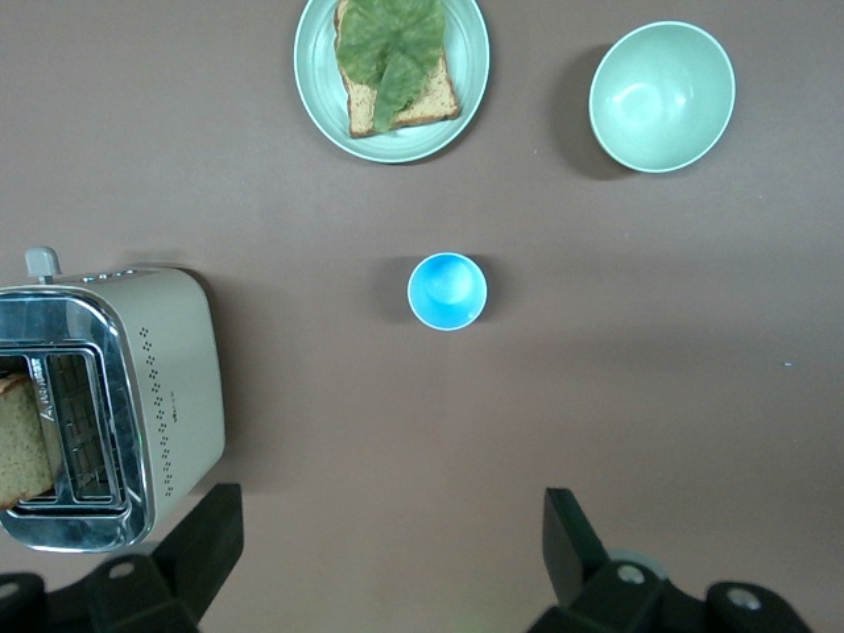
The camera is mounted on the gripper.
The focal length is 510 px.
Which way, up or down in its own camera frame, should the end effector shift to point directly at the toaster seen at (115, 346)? Up
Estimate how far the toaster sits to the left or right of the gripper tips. Left: 254 millimetres
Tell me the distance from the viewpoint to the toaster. Roughly 430 millimetres
